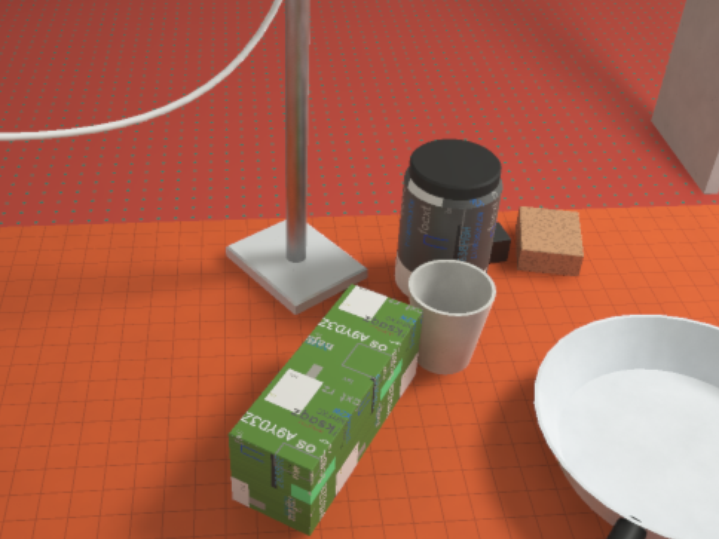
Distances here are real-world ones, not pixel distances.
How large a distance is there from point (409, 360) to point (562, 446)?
0.464 feet

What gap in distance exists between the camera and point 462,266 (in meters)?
0.789

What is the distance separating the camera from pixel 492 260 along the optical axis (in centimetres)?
91.4

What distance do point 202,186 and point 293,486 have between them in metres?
1.643

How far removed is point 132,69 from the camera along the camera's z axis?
2.654 metres

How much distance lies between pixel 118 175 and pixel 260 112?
47.3 cm

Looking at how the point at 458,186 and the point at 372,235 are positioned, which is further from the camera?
the point at 372,235

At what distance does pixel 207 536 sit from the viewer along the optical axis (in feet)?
2.140

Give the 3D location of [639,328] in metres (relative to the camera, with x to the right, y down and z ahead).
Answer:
(0.246, 0.052, 0.800)

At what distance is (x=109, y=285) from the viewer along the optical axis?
863mm

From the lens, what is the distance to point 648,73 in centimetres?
277.7

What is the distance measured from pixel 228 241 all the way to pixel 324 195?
1.276 m

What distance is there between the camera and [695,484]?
0.709 metres

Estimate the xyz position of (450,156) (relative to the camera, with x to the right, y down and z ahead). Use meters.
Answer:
(0.081, -0.101, 0.809)

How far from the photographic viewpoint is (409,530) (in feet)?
2.185
